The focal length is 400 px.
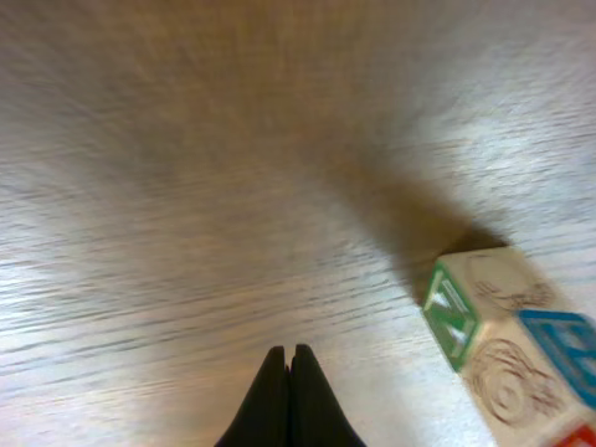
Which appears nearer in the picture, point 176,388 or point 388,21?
point 388,21

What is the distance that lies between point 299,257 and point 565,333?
0.252 ft

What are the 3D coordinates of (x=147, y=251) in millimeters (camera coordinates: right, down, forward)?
(-42, 8, 112)

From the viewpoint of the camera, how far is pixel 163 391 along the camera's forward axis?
0.155 m

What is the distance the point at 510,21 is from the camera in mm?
92

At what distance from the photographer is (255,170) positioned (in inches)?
4.06

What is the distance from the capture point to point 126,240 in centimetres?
10.8

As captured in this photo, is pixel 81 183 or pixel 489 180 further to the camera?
pixel 489 180

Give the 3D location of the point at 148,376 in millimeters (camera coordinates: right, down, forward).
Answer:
(-55, 57, 148)

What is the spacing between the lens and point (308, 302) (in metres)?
0.139

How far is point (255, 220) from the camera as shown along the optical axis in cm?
11.3

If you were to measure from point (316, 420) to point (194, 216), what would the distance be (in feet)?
0.211

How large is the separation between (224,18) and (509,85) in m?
0.072

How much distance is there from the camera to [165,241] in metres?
0.111

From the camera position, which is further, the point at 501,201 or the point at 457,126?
the point at 501,201

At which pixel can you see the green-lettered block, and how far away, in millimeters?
(451, 316), 130 millimeters

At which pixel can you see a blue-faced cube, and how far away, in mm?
(585, 364), 102 mm

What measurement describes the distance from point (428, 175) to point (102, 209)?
0.088 metres

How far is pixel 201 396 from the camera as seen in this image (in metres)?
0.162
